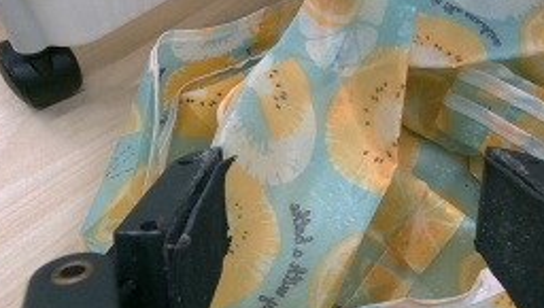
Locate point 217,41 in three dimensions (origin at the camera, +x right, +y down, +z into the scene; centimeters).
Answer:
(-2.5, -5.3, 21.9)

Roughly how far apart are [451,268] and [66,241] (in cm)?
16.1

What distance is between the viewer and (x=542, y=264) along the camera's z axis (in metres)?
0.073

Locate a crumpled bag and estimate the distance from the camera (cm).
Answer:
[419, 137], 21.8 cm

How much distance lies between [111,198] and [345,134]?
0.316 feet

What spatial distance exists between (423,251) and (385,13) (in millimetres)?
93

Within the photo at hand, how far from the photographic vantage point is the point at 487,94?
0.639 feet

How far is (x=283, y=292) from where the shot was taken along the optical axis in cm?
14.3

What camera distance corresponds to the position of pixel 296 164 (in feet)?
0.513

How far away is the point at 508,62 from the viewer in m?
0.193

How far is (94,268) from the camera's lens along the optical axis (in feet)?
0.226

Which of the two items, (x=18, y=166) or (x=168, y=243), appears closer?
(x=168, y=243)

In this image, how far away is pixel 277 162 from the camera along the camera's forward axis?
0.511 feet

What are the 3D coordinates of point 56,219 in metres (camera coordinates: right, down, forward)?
(-0.095, 0.029, 0.215)

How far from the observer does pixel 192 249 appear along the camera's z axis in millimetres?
80

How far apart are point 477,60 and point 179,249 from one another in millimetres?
166

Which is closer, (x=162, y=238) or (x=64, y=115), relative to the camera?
(x=162, y=238)

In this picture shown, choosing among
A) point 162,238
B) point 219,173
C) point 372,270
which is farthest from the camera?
point 372,270
